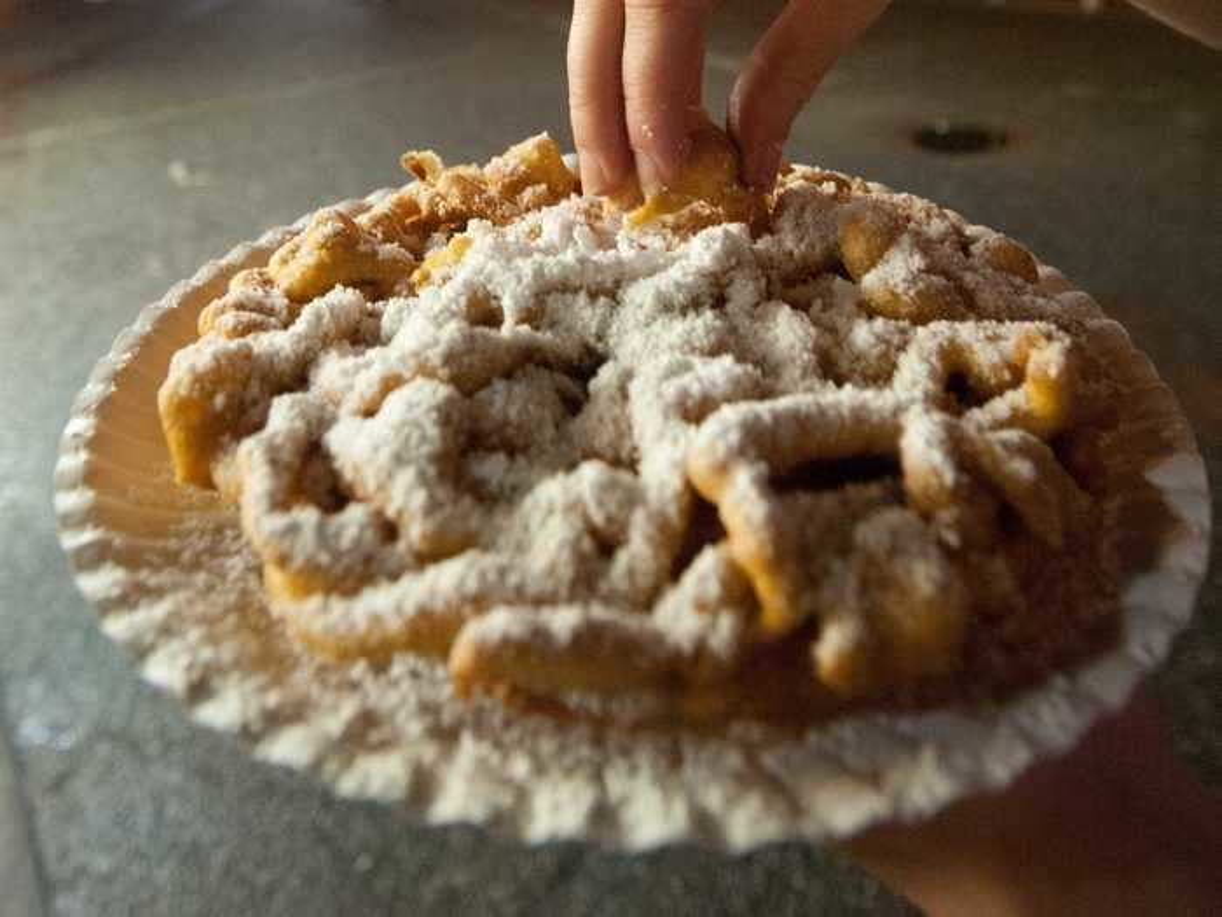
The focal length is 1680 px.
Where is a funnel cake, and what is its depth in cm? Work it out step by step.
Position in the image: (662, 444)
Opposite edges: (159, 395), (1109, 486)
Size in the image = √((1109 − 159)² + (486 − 395)²) = 954 px
Real size ≈ 19.7 cm
Depth = focal length × real size ÷ size in the image = 1680 × 19.7 ÷ 954 = 34.7 cm
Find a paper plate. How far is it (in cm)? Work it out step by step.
Position in the image: (545, 760)
Opposite edges: (82, 586), (1112, 708)
Size in the image = √((1112 − 82)² + (708 − 586)²) = 1037 px
Real size ≈ 19.6 cm
Depth = focal length × real size ÷ size in the image = 1680 × 19.6 ÷ 1037 = 31.8 cm
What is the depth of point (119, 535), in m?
0.361
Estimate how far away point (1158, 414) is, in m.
0.395
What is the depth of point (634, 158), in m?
0.423
